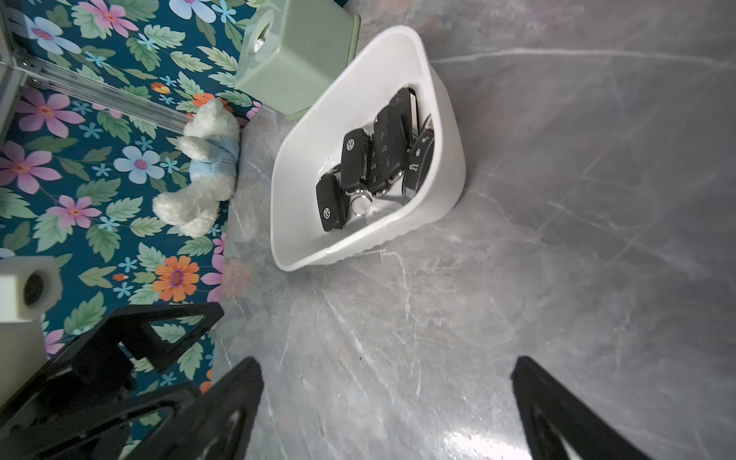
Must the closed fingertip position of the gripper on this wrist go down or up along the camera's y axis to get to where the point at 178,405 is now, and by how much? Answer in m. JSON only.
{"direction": "down", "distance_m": 0.045}

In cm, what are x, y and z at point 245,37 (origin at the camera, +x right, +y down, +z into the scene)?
(-21.8, -28.5, 42.2)

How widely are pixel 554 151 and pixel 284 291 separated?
0.381m

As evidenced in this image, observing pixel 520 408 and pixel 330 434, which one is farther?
pixel 330 434

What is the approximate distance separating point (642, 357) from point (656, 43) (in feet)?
0.548

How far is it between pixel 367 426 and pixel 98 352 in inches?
8.83

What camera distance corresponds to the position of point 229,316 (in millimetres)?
547

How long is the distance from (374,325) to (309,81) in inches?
12.20

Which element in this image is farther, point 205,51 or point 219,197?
point 219,197

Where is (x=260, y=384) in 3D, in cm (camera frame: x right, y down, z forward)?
(-4.4, 5.5, 9.6)

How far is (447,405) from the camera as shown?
0.665 feet

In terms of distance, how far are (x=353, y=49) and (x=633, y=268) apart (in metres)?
0.379

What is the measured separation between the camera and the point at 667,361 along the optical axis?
0.131m

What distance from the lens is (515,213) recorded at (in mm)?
190

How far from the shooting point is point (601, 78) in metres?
0.166

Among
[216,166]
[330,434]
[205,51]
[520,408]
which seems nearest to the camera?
[520,408]

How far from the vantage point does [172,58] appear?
541 mm

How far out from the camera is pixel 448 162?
6.99 inches

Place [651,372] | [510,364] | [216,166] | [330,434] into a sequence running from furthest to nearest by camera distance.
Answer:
1. [216,166]
2. [330,434]
3. [510,364]
4. [651,372]

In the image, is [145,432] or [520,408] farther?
[145,432]

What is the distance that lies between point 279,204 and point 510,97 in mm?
273

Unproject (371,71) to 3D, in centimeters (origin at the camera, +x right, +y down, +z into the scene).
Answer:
(-0.7, -13.9, 25.2)

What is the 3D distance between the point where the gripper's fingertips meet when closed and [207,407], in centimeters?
5.4

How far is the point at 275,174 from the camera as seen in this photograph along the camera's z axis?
1.107 ft

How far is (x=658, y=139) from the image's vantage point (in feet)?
0.474

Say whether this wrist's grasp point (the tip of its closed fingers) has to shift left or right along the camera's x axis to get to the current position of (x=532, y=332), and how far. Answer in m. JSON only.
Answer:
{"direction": "right", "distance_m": 0.101}

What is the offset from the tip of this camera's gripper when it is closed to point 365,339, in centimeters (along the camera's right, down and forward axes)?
(-1.5, 6.2, 17.7)
